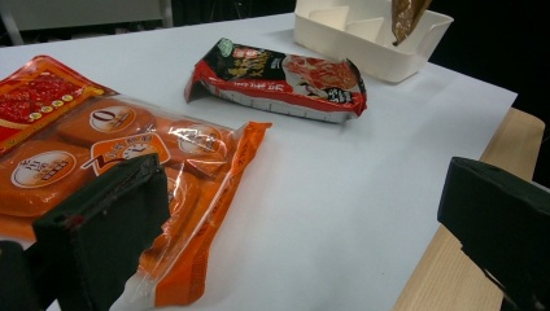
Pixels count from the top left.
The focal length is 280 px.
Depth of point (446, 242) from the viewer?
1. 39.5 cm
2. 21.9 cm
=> 2. 21.9 cm
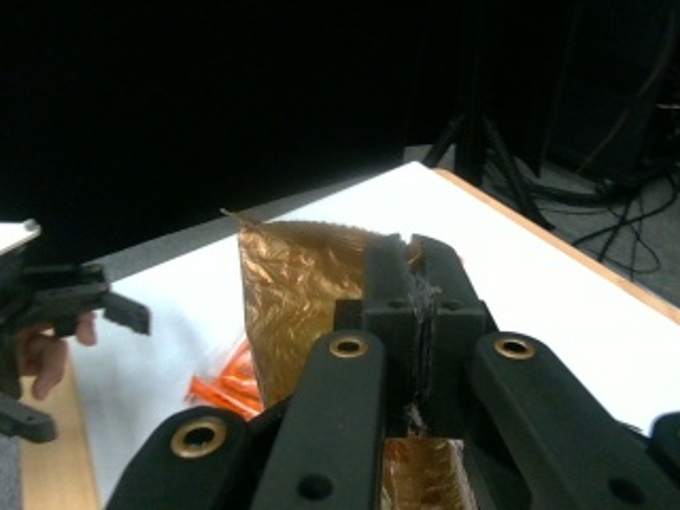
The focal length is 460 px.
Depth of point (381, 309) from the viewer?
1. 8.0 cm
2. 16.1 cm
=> 1. 8.0 cm
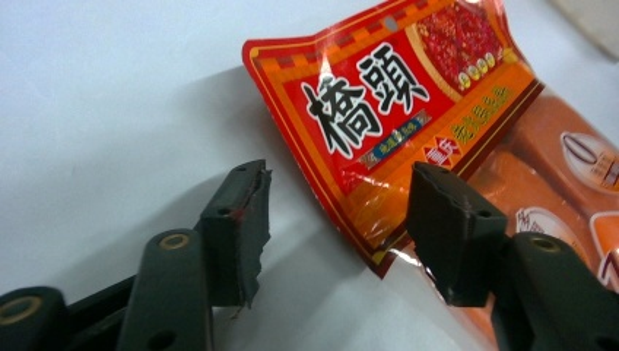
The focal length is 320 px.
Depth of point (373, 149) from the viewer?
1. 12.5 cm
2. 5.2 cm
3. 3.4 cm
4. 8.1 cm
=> 1. 12.5 cm
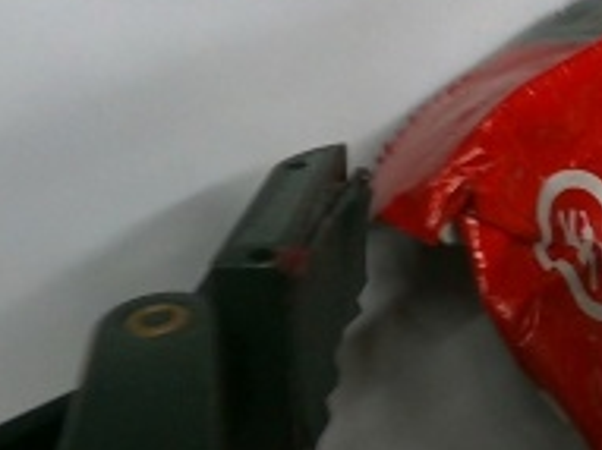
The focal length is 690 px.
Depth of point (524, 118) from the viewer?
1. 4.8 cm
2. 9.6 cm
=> 2. 9.6 cm
